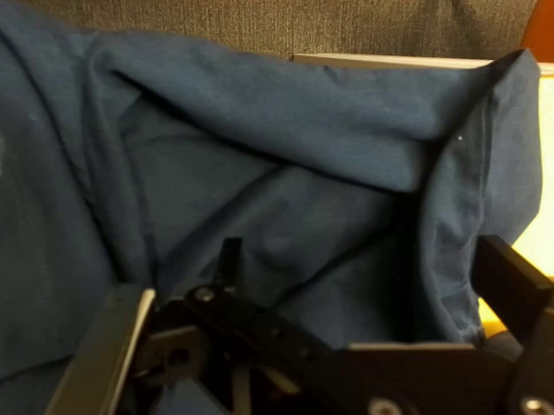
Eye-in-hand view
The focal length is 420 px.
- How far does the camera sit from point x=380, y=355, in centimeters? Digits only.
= 9.2
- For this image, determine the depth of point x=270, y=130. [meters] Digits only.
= 0.186
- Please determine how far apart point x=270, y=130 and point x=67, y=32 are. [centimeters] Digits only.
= 9.0
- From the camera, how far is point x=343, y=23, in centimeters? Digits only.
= 94.8
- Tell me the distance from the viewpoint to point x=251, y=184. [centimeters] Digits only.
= 20.1
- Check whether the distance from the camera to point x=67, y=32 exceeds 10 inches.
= no
